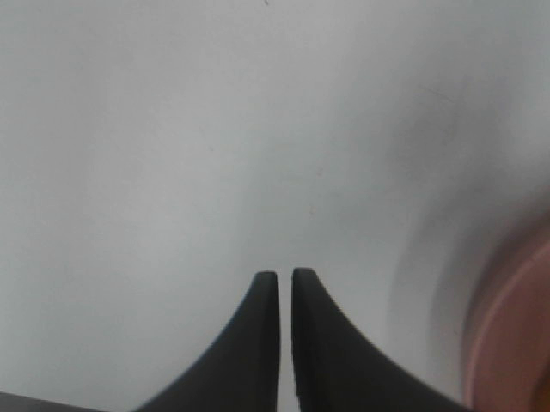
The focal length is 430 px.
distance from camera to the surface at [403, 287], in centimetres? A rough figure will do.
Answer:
24 cm
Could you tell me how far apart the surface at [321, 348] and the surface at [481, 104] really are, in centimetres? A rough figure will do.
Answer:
18 cm
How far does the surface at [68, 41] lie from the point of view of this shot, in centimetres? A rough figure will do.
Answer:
21 cm
